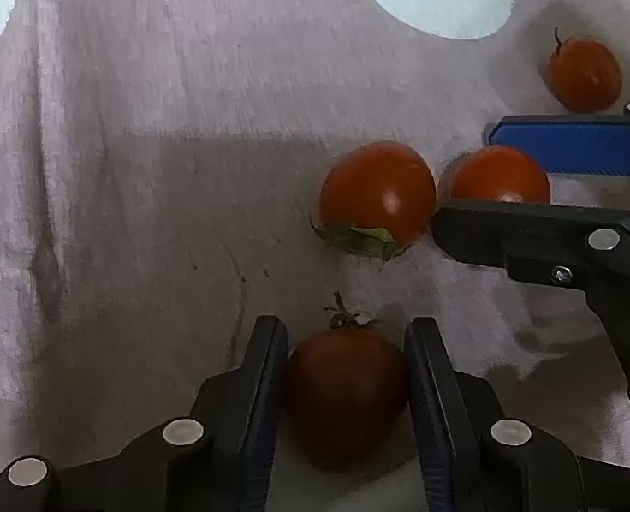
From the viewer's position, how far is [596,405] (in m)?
0.13

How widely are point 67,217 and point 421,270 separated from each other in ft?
0.30

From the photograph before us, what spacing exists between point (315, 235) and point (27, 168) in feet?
0.25

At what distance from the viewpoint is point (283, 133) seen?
15.4 cm

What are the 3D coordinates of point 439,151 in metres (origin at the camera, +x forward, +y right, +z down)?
(0.160, 0.039, -0.032)

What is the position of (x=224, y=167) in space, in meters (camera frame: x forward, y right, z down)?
(0.146, -0.026, -0.025)

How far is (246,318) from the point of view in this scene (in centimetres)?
13.1

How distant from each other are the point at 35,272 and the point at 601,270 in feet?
0.38

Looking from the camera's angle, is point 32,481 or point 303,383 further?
point 303,383

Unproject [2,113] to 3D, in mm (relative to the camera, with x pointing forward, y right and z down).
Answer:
(112, -79, -33)

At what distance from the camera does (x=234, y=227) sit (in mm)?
140

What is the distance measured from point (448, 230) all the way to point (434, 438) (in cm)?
6.2

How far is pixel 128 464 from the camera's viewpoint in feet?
0.24

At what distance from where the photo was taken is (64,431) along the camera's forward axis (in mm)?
95

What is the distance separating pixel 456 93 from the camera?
0.17 metres

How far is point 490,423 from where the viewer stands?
0.08 m

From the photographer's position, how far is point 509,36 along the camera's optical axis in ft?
0.61

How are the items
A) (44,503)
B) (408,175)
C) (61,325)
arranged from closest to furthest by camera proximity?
(44,503) → (61,325) → (408,175)

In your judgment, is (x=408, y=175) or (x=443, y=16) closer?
(x=408, y=175)

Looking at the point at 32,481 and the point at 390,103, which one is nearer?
the point at 32,481

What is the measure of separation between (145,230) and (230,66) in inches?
2.47

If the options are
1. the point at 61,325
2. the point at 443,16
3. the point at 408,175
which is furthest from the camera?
the point at 443,16

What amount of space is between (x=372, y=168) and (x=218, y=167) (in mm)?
46
